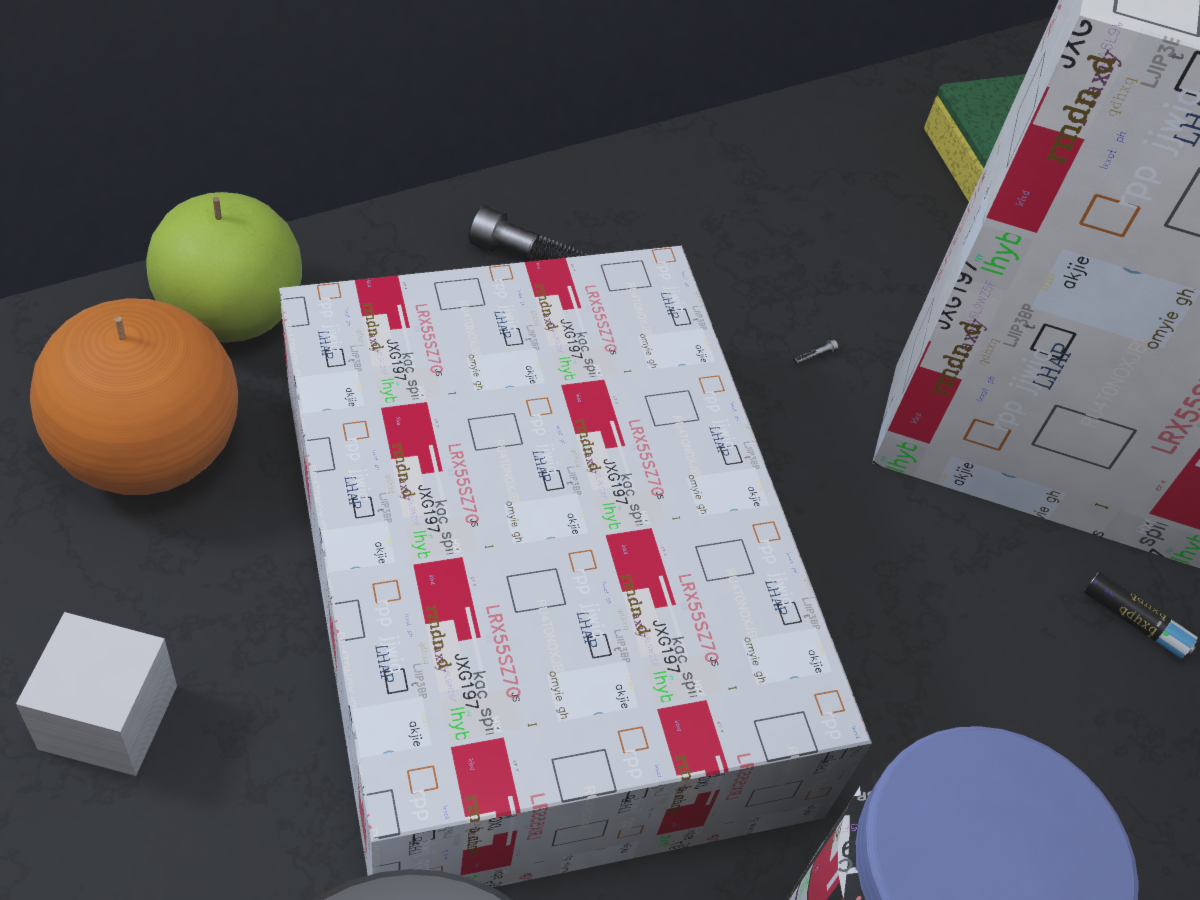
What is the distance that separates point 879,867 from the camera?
37.9cm

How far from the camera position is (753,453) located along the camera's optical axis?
515 millimetres

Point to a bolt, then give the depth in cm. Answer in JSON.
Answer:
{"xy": [513, 237], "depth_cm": 63.3}

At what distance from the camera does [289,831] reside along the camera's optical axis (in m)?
0.480

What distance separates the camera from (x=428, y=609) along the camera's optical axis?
46.3 cm

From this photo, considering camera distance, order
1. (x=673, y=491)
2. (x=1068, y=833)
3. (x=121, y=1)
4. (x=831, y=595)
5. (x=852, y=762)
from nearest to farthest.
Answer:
(x=1068, y=833)
(x=852, y=762)
(x=673, y=491)
(x=831, y=595)
(x=121, y=1)

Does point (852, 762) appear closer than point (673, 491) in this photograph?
Yes

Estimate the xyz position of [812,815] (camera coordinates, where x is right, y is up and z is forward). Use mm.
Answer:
(74, -127, 498)

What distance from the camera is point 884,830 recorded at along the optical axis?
0.385m

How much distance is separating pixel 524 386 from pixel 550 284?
5.1 cm

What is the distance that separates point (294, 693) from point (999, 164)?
0.308 metres

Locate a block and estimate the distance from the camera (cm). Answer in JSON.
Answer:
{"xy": [98, 693], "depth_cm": 46.4}

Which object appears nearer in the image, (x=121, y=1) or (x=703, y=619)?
(x=703, y=619)

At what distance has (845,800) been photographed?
0.510 meters

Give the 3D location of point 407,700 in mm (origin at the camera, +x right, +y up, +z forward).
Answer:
(-59, -77, 443)

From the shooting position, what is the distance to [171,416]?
0.507 m

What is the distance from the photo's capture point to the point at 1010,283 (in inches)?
19.78

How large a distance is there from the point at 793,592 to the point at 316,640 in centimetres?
17.4

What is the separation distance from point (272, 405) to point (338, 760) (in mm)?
157
